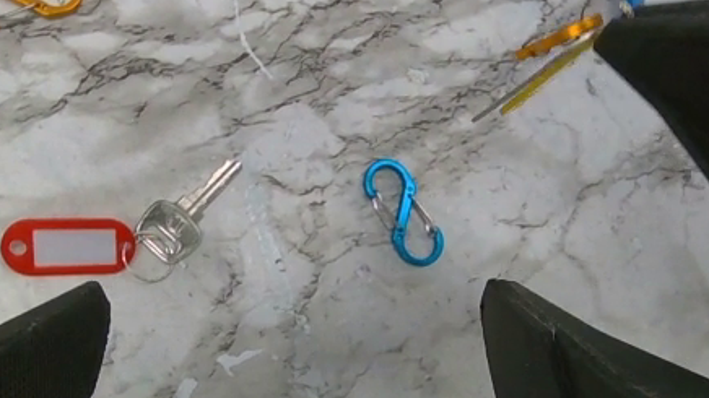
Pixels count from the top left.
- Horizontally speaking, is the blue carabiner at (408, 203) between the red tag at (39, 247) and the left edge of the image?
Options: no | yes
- no
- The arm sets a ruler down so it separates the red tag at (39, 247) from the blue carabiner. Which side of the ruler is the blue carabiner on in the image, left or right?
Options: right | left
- right
